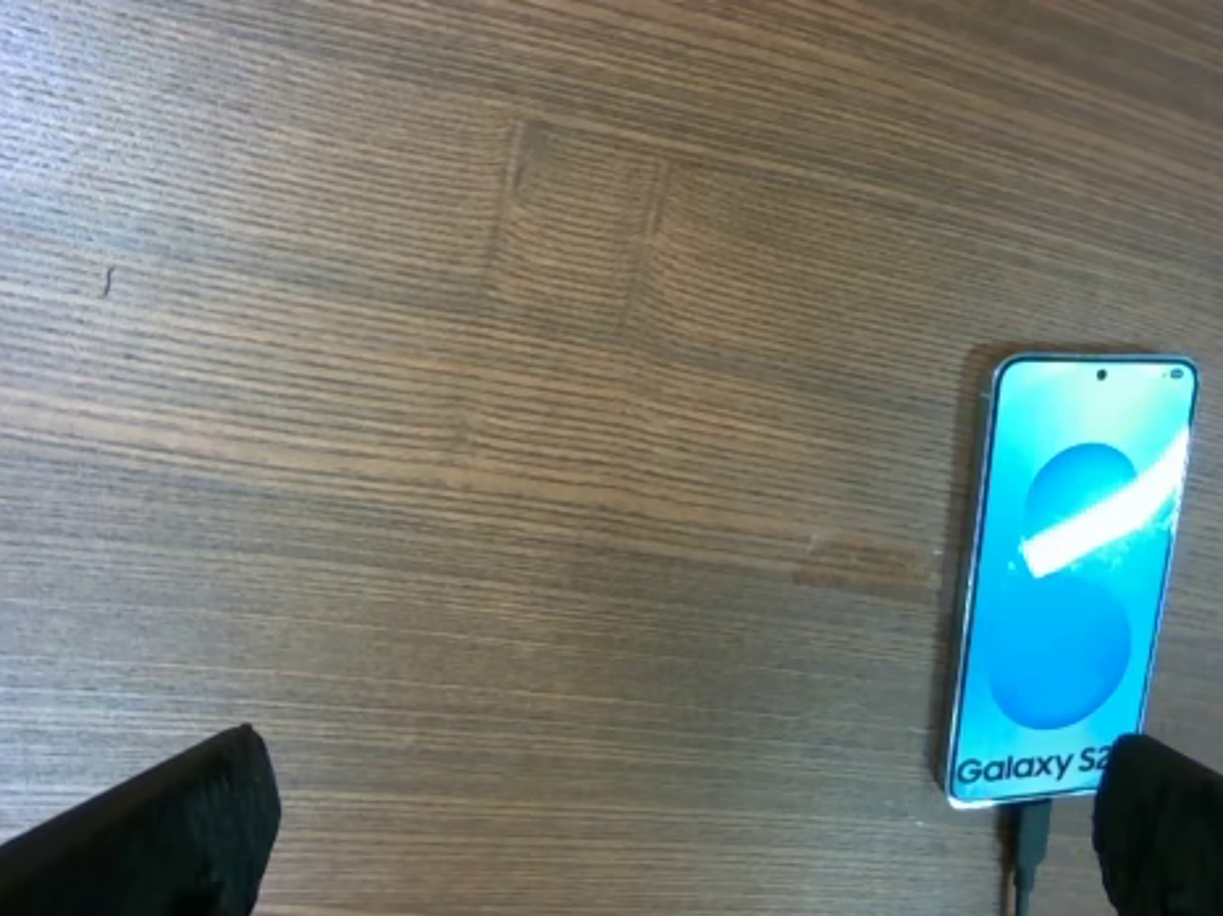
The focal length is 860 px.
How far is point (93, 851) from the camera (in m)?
0.07
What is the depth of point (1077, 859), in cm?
30.1
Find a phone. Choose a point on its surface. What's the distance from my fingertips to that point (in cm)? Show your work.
Where the fingertips would meet: pixel (691, 776), depth: about 9.5 cm
Phone: pixel (1093, 410), depth: about 25.1 cm
Ahead = object depth - fingertip depth = 25.1 - 9.5 = 15.6 cm
Right of the fingertips: about 11.7 cm
Down from the fingertips: about -5.3 cm
Distance = sqrt(ahead^2 + right^2 + down^2) = sqrt(15.6^2 + 11.7^2 + (-5.3)^2) = 20.2 cm
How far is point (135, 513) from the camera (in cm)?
20.6
